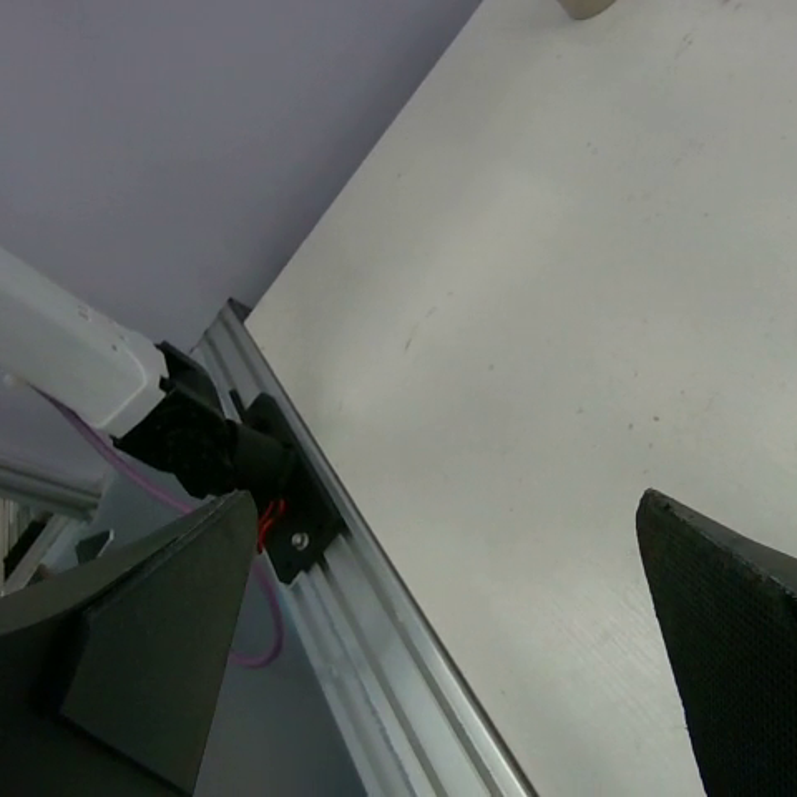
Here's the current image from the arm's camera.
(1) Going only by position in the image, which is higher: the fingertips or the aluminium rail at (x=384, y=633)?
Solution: The fingertips are higher in the image.
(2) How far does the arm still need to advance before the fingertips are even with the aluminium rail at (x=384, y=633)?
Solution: I'd say 8.2 centimetres.
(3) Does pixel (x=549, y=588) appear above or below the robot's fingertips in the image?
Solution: Pixel (x=549, y=588) appears below the robot's fingertips in the image.
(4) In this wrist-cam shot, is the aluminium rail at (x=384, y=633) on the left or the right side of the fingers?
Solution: Hmm, left.
